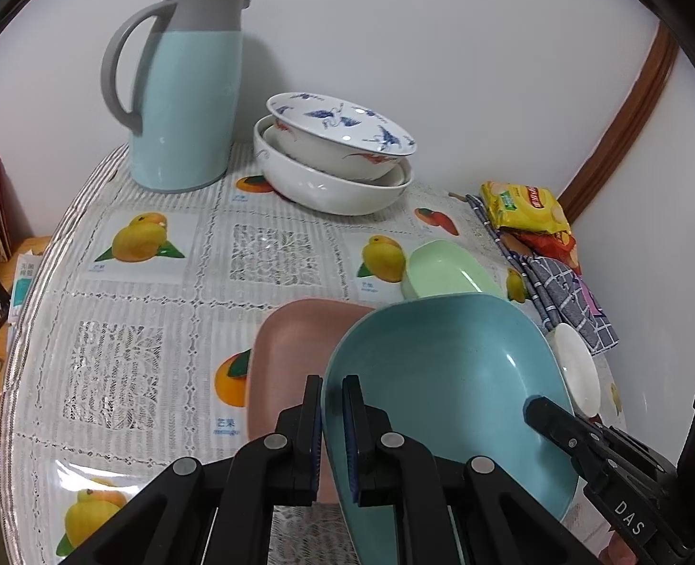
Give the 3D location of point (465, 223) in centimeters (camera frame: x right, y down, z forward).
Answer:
(20.1, -10.4, 46.7)

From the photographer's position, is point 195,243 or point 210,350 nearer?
point 210,350

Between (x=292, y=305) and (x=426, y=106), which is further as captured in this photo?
(x=426, y=106)

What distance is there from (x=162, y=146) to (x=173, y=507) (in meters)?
0.305

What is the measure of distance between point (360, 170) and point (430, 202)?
0.220m

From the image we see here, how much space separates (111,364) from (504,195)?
591 millimetres

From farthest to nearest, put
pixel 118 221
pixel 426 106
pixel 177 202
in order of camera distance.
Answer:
pixel 426 106 → pixel 177 202 → pixel 118 221

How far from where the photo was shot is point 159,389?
153 millimetres

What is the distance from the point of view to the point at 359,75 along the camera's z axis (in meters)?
0.346

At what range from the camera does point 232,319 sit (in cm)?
20.5

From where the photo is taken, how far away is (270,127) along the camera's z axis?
0.991 feet

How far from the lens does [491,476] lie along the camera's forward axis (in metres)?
0.057

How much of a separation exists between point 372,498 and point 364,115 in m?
0.420

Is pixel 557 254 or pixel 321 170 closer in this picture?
pixel 321 170

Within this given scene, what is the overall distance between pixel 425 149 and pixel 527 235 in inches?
10.18

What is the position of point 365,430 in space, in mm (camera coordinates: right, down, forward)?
(6, 44, 79)

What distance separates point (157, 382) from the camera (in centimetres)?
15.5

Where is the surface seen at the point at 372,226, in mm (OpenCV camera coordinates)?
(29, -67, 344)

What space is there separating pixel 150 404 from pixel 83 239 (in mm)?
178

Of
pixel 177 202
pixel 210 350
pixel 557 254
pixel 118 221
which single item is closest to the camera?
pixel 210 350

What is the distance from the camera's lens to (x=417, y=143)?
0.459 metres

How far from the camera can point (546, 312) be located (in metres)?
0.379

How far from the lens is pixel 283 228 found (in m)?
0.287
